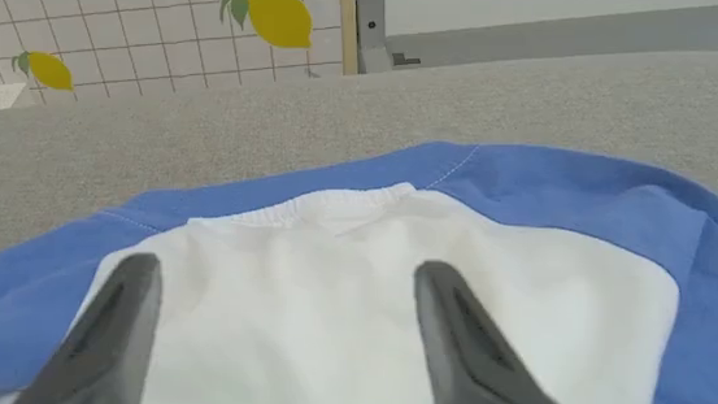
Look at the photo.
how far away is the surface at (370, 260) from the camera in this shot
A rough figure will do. Roughly 8 in.
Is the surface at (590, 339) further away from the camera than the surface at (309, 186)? No
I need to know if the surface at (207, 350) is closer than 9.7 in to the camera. Yes
